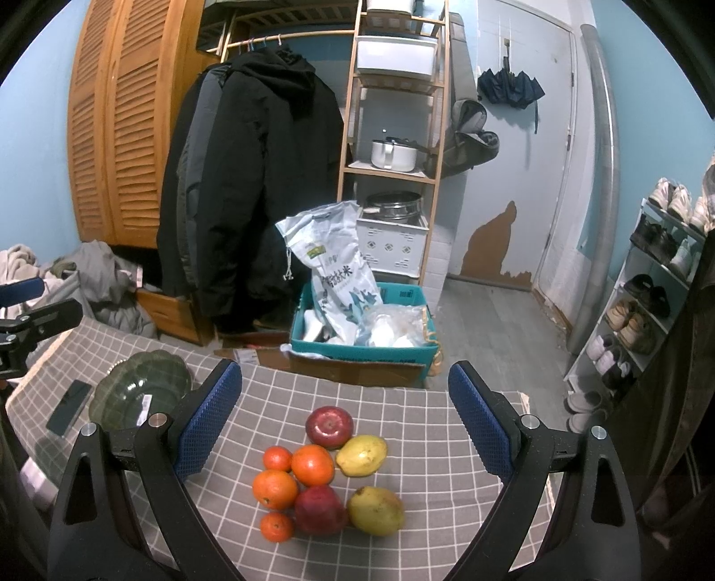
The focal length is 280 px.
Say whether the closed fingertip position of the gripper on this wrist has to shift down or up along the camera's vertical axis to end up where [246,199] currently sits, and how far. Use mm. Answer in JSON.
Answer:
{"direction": "up", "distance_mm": 253}

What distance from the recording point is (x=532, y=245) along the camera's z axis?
1496 millimetres

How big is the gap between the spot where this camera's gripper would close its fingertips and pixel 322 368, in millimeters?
543

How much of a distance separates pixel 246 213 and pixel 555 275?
5.834ft

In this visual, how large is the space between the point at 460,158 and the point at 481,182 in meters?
0.80

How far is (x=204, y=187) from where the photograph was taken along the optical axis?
1.914 feet

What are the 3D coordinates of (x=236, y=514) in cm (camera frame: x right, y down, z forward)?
(-15.0, 30.8, 26.0)

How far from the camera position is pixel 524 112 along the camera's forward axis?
1.09 meters

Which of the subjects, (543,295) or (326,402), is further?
(543,295)

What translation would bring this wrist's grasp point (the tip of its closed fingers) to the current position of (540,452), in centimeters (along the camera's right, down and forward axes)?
(5.4, 1.0, -7.6)

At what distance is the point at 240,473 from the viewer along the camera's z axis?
1.050 ft

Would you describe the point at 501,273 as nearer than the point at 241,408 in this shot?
No

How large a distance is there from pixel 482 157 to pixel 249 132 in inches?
26.36

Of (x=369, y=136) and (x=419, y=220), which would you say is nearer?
(x=419, y=220)

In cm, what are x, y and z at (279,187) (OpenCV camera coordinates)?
(-16.4, -25.4, 64.1)

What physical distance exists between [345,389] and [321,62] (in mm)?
1140

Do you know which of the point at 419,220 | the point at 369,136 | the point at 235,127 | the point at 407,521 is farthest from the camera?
the point at 369,136

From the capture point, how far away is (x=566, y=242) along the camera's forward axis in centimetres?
129.2

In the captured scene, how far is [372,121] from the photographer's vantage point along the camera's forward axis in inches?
36.17

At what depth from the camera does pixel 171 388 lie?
1.401 feet

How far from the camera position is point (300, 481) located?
0.997ft

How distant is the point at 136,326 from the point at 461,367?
3.909ft

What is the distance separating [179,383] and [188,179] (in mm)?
494

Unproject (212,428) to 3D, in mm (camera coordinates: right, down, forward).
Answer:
(-46, 48, 79)

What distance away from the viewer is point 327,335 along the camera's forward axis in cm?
72.0

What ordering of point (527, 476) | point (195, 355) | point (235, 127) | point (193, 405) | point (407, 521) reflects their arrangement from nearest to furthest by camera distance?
1. point (527, 476)
2. point (193, 405)
3. point (407, 521)
4. point (195, 355)
5. point (235, 127)

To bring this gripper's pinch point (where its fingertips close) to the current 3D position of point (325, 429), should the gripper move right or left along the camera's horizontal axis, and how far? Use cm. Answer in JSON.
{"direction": "left", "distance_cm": 3.0}
